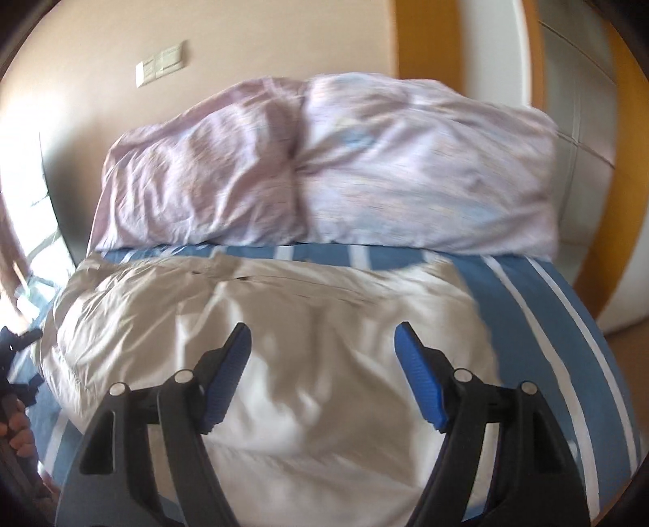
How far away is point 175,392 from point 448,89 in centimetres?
50.8

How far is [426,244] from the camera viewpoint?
0.40m

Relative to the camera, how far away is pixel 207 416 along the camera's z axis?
0.200 ft

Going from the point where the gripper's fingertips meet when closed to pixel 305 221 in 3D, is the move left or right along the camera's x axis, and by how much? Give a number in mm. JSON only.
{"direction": "left", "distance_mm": 33}

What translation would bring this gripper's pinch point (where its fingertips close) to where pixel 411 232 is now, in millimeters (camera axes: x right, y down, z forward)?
(147, -91, 270)

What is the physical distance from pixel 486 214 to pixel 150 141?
0.74m

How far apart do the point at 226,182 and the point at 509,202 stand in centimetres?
51.7

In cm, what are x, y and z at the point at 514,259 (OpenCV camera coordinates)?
(39.4, -1.2, 40.2)

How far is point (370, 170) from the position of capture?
0.41m

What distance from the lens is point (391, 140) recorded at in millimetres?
373

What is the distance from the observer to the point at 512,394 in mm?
60

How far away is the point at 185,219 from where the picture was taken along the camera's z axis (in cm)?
42.5

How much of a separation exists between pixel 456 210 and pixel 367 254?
17.2 centimetres

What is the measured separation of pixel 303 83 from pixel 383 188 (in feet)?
0.92

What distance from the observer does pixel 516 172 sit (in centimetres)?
33.0

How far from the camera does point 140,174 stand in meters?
0.43

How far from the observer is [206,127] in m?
0.41

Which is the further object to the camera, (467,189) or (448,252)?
(448,252)

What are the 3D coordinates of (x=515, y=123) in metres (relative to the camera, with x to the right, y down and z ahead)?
(0.378, -0.278, 0.318)

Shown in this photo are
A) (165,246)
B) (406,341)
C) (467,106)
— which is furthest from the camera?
(165,246)

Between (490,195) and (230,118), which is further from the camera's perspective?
(230,118)

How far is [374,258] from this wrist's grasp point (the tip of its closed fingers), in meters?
0.30

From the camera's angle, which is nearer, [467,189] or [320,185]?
[467,189]

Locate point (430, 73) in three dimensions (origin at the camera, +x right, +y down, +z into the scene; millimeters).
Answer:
(227, -405, 375)

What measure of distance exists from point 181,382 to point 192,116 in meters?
0.56

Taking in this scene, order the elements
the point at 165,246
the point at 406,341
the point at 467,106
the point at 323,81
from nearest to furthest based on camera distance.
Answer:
the point at 406,341 < the point at 467,106 < the point at 323,81 < the point at 165,246

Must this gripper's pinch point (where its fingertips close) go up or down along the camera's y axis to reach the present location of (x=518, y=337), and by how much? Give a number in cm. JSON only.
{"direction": "down", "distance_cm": 6.3}
